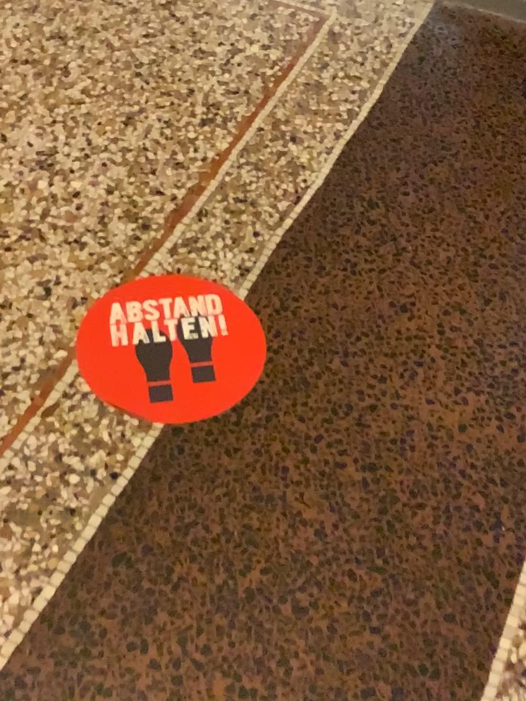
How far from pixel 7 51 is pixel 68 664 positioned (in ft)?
4.27

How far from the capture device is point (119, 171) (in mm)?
1799

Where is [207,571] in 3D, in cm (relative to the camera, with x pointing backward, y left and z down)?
(-132, 7, 29)

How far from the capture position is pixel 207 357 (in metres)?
1.54

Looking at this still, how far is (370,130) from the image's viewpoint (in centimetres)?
192

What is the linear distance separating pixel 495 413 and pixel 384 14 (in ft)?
3.55

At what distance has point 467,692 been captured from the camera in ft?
4.08

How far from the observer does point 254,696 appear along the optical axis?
48.0 inches

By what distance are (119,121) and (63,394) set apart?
2.14ft

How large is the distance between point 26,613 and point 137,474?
9.7 inches

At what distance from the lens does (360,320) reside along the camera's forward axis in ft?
5.27

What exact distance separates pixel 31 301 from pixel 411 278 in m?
0.63

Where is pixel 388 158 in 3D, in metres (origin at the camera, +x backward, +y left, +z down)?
(-1.87, -0.24, -0.36)

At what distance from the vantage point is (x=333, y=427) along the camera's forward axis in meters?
1.47

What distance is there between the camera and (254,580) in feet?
4.32

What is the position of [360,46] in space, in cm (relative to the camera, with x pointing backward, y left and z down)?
(-210, -21, -65)

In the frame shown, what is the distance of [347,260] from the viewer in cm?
169
